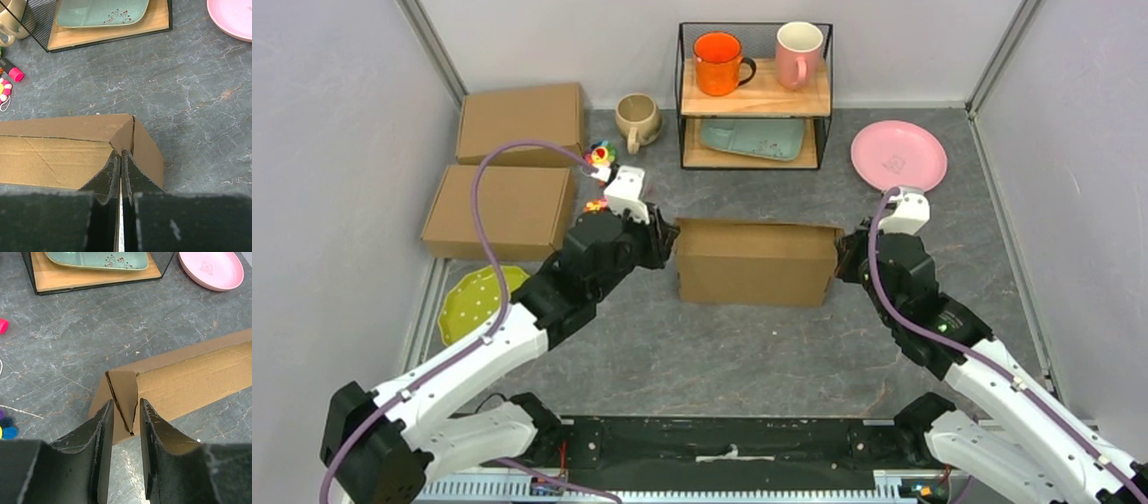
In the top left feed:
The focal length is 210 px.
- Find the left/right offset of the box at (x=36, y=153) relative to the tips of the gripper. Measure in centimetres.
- Roughly 8.0cm to the left.
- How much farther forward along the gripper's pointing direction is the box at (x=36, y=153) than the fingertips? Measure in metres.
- Looks like 0.025m.
